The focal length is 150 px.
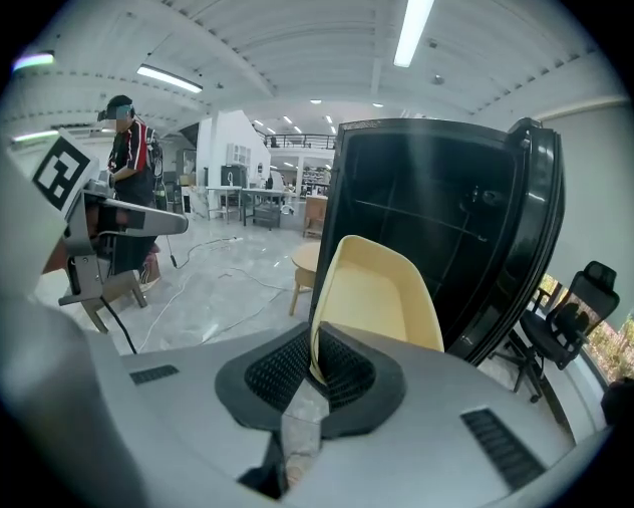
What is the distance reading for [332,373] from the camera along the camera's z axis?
8.8 cm

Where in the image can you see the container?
(376, 294)

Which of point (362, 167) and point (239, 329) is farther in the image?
point (239, 329)

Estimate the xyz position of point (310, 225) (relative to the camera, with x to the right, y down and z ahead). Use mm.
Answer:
(-121, -533, 2792)

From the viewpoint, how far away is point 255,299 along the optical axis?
118.7 centimetres

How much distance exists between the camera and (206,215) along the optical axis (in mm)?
3252

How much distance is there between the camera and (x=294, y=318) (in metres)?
1.075

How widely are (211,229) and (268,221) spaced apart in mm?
1176

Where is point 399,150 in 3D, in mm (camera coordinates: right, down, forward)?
(158, -198, 235)

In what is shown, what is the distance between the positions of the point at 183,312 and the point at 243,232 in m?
1.949

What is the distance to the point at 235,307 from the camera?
1067mm

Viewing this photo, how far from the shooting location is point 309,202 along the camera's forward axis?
2434 millimetres

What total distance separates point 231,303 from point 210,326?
0.853 feet

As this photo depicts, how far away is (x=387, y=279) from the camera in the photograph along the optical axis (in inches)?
8.00

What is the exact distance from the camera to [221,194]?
322.3 cm

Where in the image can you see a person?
(119,149)

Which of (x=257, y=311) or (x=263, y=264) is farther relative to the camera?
(x=263, y=264)

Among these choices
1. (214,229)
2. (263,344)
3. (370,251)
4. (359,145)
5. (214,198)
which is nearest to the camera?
(263,344)

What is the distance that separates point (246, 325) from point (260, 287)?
43.8cm
